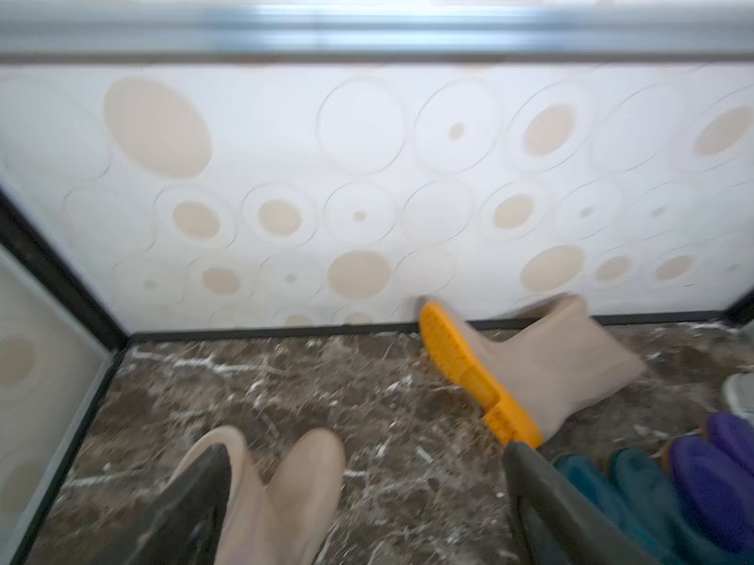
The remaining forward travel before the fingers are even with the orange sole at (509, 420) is 23.3 centimeters.
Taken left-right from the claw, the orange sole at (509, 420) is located 18.9 centimeters to the right.
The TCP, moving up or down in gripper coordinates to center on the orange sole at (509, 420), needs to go 25.4 centimeters down.
